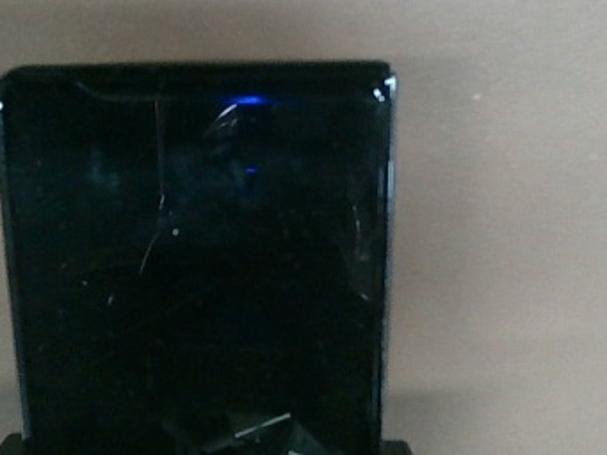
i need the depth for the spot at 308,139
(in inches) Roughly is fine. -> 5
Please determine how far apart the spot at 529,271 and the spot at 477,52 are. (in inches) Roughly is fine. -> 2
How far is it from the spot at 572,31 over to the spot at 308,139? (in inches) Roughly is fine. -> 2
The spot at 529,271 is how far from the camera? (in inches) Roughly is fine. -> 6
Using depth, how far is the spot at 8,393 from the spot at 356,358? (in inches) Roughly is fine. -> 3
Tell me how far into the scene the spot at 572,31 sits, measured from the camera. (in inches) Roughly is fine. -> 5
Of the two, the spot at 8,393 and the spot at 161,96, which is closest to the camera? -> spot at 161,96
